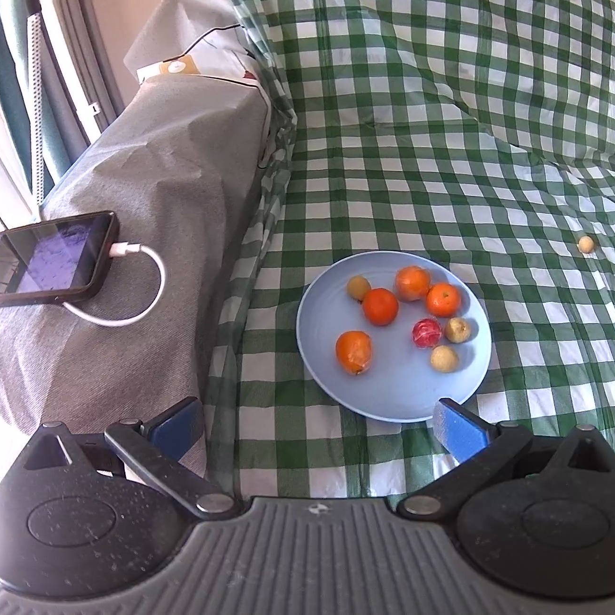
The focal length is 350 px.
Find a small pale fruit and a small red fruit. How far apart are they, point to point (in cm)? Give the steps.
Small pale fruit: pixel (445, 362), depth ≈ 31.3 cm
Small red fruit: pixel (426, 331), depth ≈ 32.1 cm
Offset in the image plane ≈ 3.3 cm
Depth offset = 32.1 − 31.3 = 0.8 cm
Straight-line distance = √(offset in the image plane² + depth offset²) = √(3.3² + 0.8²) = 3.4 cm
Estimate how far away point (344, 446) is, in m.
0.29
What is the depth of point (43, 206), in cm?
24.4
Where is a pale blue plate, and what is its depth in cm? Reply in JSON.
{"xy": [400, 389], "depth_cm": 31.5}
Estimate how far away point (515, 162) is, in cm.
49.8
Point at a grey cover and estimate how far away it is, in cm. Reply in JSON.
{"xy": [174, 165], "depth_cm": 29.4}
